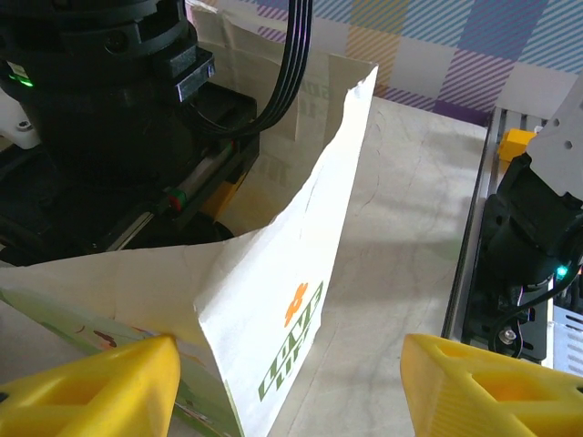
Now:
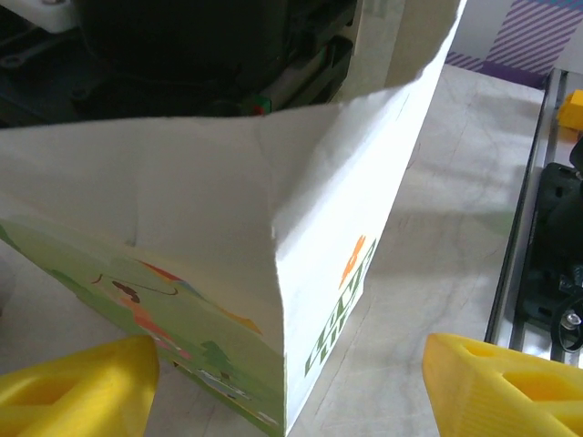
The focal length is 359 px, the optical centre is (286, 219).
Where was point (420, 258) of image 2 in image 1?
[379, 285]
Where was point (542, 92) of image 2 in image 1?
[485, 129]
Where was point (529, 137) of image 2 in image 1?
[475, 171]
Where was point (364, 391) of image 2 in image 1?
[331, 409]
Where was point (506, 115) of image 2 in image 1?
[455, 150]
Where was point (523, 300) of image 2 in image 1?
[469, 320]
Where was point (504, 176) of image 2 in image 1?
[453, 207]
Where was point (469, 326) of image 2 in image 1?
hidden
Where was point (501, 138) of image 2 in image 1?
[450, 172]
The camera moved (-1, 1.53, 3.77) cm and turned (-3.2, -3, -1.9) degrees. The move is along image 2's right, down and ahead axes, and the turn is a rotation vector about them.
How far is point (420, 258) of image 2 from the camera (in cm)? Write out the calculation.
In image 1: (379, 285)
Lens distortion: small
Without the rotation = (379, 285) rotated by (3.2, 3, 1.9) degrees = (396, 269)
Disparity in x = 396 - 420 = -24 px
Pixels from centre = 396 - 286 = 110 px
Depth = (focal length * move right - pixels from centre * move ahead) / disparity = (359 * (-1) - 110 * 3.77) / (-24) = (-359 - 414.7) / (-24) = -773.7 / (-24) = 32.2 cm
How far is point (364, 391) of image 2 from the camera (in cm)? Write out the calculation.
In image 1: (331, 409)
Lens distortion: small
Without the rotation = (331, 409) rotated by (3.2, 3, 1.9) degrees = (343, 387)
Disparity in x = 343 - 364 = -21 px
Pixels from centre = 343 - 286 = 57 px
Depth = (focal length * move right - pixels from centre * move ahead) / disparity = (359 * (-1) - 57 * 3.77) / (-21) = (-359 - 214.89) / (-21) = -573.89 / (-21) = 27.3 cm
